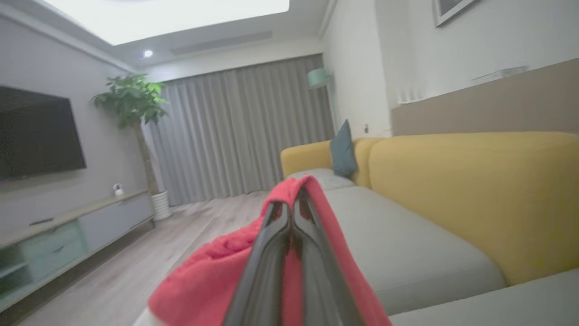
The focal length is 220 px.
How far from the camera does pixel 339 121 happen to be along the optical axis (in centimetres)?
327.2

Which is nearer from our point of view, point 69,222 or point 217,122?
point 69,222

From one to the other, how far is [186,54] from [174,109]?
2.924 ft

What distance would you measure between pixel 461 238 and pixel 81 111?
3.393 m

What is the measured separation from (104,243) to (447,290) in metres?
2.500

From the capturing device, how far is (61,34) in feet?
7.051

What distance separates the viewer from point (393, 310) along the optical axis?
578 mm

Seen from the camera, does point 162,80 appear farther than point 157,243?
Yes

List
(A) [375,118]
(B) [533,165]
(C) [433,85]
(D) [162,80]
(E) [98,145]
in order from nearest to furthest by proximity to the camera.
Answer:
1. (B) [533,165]
2. (C) [433,85]
3. (A) [375,118]
4. (E) [98,145]
5. (D) [162,80]

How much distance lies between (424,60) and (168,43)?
3.198m

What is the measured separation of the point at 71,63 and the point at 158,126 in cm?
143.4

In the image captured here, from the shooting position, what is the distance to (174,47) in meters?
3.152

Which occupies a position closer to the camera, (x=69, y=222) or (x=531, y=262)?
(x=531, y=262)

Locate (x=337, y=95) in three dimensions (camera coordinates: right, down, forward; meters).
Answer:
(0.692, -1.118, 3.192)

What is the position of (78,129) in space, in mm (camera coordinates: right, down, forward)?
(-2122, -434, 2130)

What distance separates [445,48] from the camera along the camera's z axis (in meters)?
1.434

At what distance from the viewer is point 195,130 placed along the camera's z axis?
11.999 feet

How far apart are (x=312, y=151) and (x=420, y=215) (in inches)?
74.22

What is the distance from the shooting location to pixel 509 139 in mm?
658

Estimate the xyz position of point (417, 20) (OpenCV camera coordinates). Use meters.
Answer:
(0.984, -1.170, 1.642)

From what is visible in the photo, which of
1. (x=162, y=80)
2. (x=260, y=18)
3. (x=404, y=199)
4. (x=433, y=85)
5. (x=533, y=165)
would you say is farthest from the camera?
(x=162, y=80)

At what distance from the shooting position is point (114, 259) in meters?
1.971

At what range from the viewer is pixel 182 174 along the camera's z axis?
3746 mm
